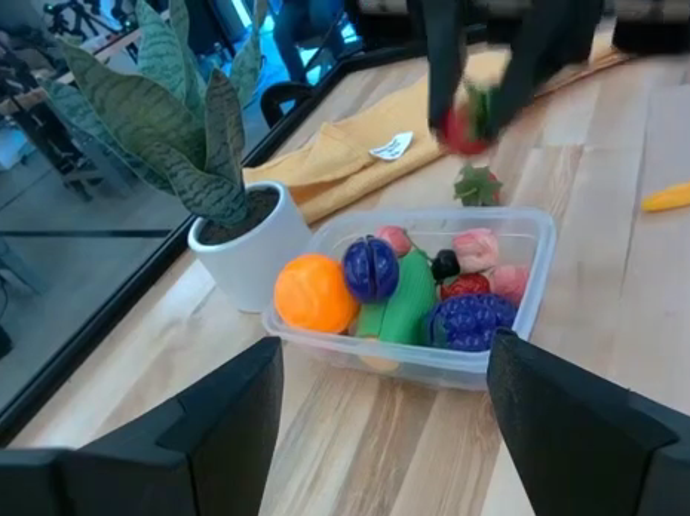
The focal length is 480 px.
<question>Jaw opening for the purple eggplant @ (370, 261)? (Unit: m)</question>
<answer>about 0.031 meters</answer>
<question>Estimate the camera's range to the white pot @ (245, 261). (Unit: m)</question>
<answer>about 0.381 meters</answer>
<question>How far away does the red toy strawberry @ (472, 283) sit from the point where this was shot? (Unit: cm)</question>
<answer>about 29.9 centimeters</answer>
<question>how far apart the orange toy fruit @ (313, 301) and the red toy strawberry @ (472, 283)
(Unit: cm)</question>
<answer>about 9.9 centimeters</answer>
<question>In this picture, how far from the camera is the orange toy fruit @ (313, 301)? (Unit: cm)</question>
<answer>about 29.6 centimeters</answer>
